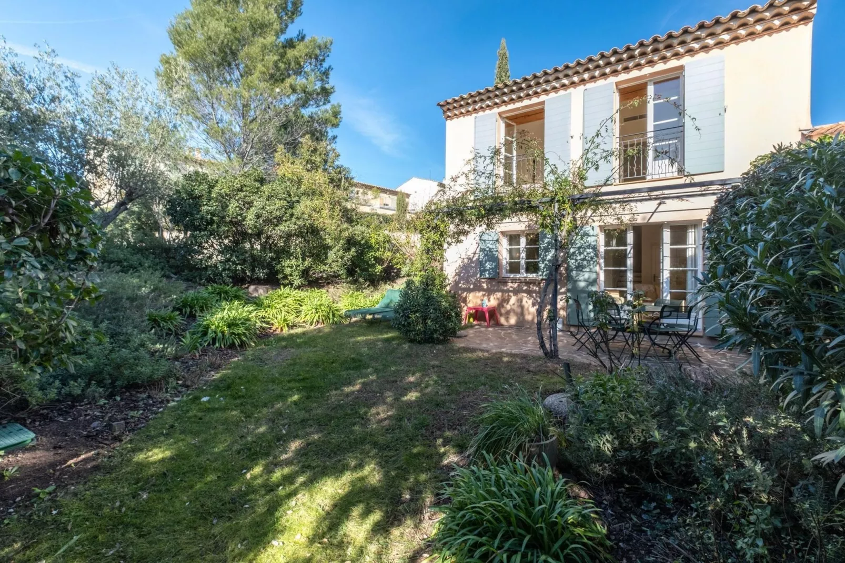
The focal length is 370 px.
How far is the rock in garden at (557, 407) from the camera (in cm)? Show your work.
Edge pixels: (542, 405), (572, 405)
Physical size ≈ 25.6 cm
Size in pixels = 572 − 542 = 30 px
Distance = focal length × physical size / size in pixels = 370 × 25.6 / 30 = 315.7 cm
